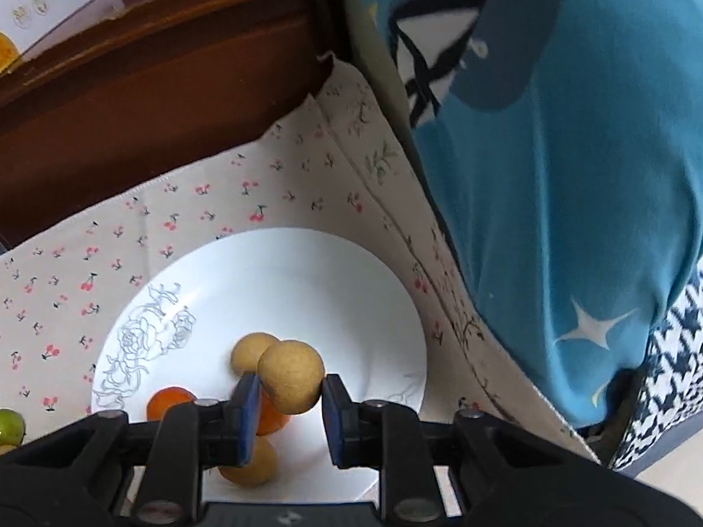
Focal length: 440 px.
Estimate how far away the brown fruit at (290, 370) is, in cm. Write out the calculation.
Real size: about 2.5 cm
Endpoints: (278, 342), (309, 410)
Size in the image = sqrt((309 - 278)^2 + (410 - 342)^2) = 75 px
Distance = focal length * real size / size in the image = 440 * 2.5 / 75 = 14.7 cm
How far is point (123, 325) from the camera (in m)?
0.289
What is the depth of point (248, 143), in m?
0.411
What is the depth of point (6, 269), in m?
0.388
